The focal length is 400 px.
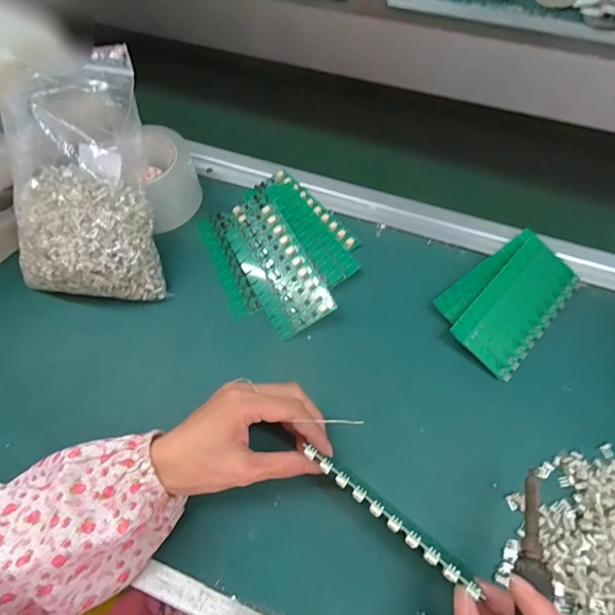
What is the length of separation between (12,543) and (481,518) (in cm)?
32.6

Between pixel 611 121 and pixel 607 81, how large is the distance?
0.151 ft

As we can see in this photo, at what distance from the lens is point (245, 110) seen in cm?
61.8

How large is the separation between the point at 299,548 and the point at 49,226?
0.344m

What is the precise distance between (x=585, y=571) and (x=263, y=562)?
23.0 centimetres

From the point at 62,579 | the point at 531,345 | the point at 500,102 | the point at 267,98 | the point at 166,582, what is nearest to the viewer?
the point at 62,579

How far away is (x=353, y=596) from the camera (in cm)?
28.4

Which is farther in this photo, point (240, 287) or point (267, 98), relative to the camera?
point (267, 98)

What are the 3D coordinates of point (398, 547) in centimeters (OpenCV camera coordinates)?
(6.8, 17.9, 29.7)

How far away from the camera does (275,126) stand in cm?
64.5

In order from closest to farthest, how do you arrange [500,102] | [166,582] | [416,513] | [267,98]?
[166,582] < [416,513] < [500,102] < [267,98]

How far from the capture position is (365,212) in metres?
0.461

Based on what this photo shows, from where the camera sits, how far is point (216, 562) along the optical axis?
0.298m

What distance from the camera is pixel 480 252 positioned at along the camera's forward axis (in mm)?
427

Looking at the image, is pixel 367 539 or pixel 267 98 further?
pixel 267 98

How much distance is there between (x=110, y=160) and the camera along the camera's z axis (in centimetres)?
35.4

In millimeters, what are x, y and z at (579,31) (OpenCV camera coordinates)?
(439, -445, 638)

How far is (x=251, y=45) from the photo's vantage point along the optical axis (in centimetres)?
68.3

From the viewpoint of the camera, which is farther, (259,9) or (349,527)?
(259,9)

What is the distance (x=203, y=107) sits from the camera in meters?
0.591

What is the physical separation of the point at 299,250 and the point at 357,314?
86 mm

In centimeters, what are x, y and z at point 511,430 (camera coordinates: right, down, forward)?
(17.3, 10.4, 33.5)

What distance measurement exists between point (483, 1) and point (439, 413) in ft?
2.391
